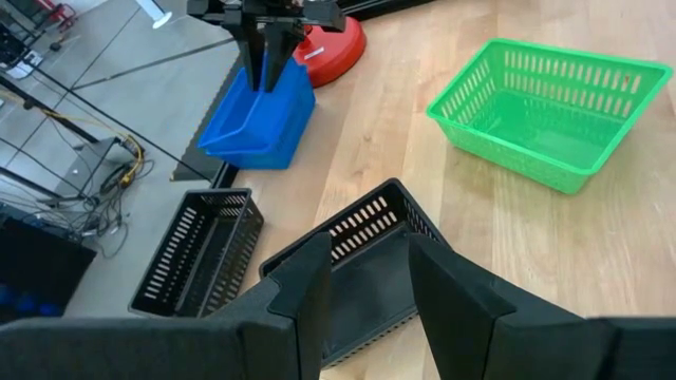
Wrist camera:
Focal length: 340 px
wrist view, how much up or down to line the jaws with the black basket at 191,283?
Down by 19.2 cm.

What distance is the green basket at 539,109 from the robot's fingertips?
Approximately 31.9 cm.

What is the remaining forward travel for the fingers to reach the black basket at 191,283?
Approximately 25.9 cm.

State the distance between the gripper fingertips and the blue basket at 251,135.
Approximately 32.2 cm.

